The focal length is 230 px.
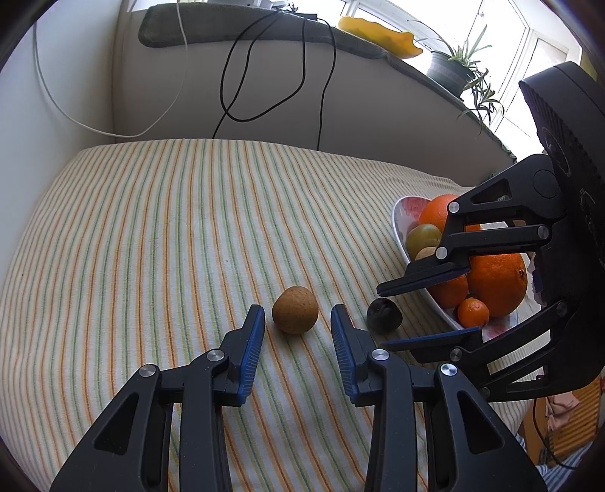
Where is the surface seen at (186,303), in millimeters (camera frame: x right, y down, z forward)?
(-64, 30, 120)

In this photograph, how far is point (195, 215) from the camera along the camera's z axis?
0.163 metres

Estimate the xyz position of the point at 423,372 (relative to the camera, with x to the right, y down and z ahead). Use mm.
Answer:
(47, 46, 70)

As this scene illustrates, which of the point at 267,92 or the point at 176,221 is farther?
the point at 267,92

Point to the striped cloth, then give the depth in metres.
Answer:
(170, 235), 0.146 metres

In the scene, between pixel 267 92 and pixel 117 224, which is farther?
pixel 267 92

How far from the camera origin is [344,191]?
24.1cm

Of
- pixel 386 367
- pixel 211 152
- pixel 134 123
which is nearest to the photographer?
pixel 386 367

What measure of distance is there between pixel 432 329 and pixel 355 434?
0.101m

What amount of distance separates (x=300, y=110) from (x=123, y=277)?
0.387 m

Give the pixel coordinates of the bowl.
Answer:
[400, 226]

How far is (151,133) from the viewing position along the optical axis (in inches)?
11.84

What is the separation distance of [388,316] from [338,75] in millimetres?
404

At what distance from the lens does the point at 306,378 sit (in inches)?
4.40

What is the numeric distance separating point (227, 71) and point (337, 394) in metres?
0.412

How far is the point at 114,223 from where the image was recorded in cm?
13.5

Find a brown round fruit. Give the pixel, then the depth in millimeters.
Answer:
(295, 310), 118 millimeters

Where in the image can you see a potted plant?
(453, 68)

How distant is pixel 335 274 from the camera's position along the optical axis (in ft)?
0.545

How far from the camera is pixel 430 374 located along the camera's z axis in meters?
0.068

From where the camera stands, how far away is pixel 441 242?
11.3 centimetres
